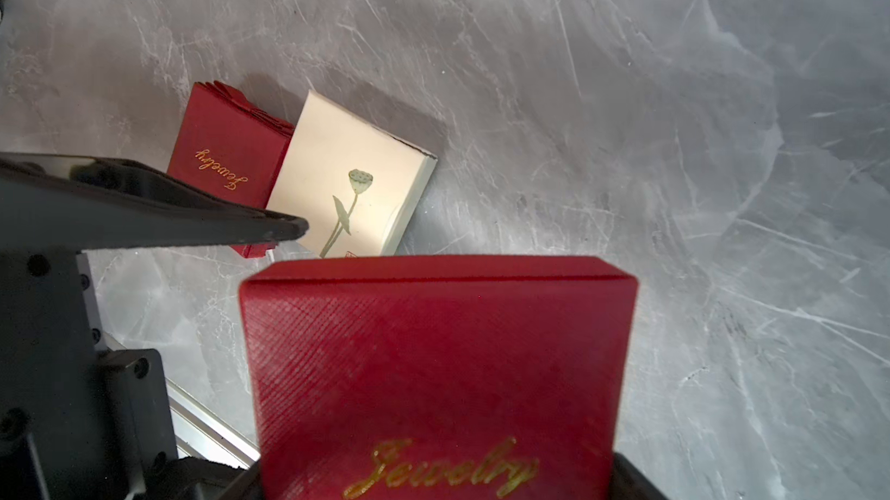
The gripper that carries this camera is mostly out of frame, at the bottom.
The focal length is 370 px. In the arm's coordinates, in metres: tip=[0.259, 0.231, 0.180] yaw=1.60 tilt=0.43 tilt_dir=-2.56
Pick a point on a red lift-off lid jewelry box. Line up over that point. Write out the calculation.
Red lift-off lid jewelry box: at (439, 369)
Spot straight below the gripper: (443, 473)
Error right in the picture ≈ 0.002 m
Error up in the picture ≈ 0.032 m
Picture right, in the arm's axes = (cos(yaw), sin(yaw)) = (cos(1.60), sin(1.60)) = (-0.029, 1.000)
Picture up, in the arm's axes = (-sin(yaw), cos(yaw)) = (-1.000, -0.029)
Move = error right * picture right + error up * picture up = 0.002 * (-0.029, 1.000) + 0.032 * (-1.000, -0.029) = (-0.032, 0.001) m
Goal = tip + move = (0.259, 0.231) + (-0.032, 0.001) = (0.227, 0.232) m
Distance to move = sqrt((-0.032)^2 + 0.001^2) = 0.032 m
Lined up before the move (within 0.02 m)? 0.032 >= 0.02, so no
